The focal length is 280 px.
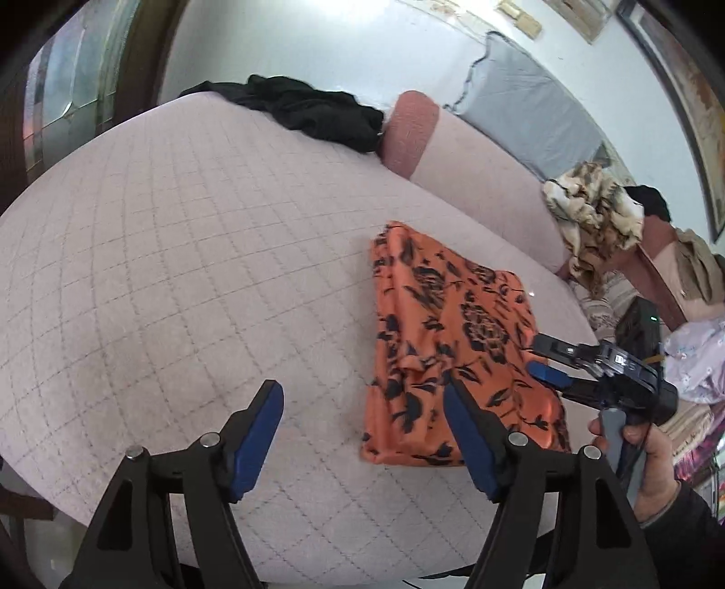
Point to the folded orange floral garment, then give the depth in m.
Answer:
(453,343), 0.220 m

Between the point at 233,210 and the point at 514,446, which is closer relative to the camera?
the point at 514,446

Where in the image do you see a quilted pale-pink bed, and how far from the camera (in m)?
[181,272], 0.196 m

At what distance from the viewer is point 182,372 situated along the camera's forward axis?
0.15m

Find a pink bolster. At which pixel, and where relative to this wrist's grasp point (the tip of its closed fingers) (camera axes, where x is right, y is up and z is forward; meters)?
(411, 132), offset (0.124, 0.478, 0.447)

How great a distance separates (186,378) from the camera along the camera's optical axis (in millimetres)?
154

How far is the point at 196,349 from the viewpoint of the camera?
0.17 m

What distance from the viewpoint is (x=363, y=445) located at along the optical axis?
182 mm

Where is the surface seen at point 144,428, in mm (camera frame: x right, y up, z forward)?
(-133, -72, 121)

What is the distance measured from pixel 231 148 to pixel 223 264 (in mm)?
265

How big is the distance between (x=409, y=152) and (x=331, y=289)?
521 millimetres

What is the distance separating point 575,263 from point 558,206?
0.23m

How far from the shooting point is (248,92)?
47.3cm

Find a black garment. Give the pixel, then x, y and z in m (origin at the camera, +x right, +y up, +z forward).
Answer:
[313, 109], at (-0.099, 0.415, 0.456)

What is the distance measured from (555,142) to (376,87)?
2.068 feet

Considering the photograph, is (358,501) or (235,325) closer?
(358,501)

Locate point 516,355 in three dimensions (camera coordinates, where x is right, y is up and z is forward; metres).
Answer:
(0.173, -0.049, 0.274)

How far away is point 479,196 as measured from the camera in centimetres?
66.2

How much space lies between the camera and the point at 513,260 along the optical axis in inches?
24.71

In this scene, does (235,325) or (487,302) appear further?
(487,302)

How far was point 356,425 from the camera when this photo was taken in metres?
0.19
